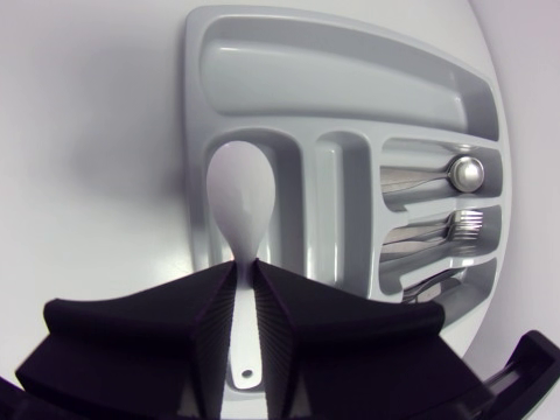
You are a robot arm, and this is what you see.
Which has the larger depth value, the organizer at (352, 70) or the white spoon at (242, 203)? Answer in JSON.
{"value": "organizer"}
What's the range from the camera to the point at (166, 153) (mm)? No need to be exact. Answer in JSON.
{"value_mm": 164}
What's the distance to the point at (77, 116) from the camera position (mm)? No need to be exact. Answer in JSON.
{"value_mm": 137}
How far into the scene is the point at (394, 264), counting from the camera (mm)? No need to be exact. Answer in JSON.
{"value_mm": 239}
Find the depth of the point at (351, 107). [mm] No need to be exact. Answer in JSON.
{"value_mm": 212}
Checking: how far is the point at (286, 133) from my camera right now (mm)? No need to be exact. Answer in JSON.
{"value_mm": 151}
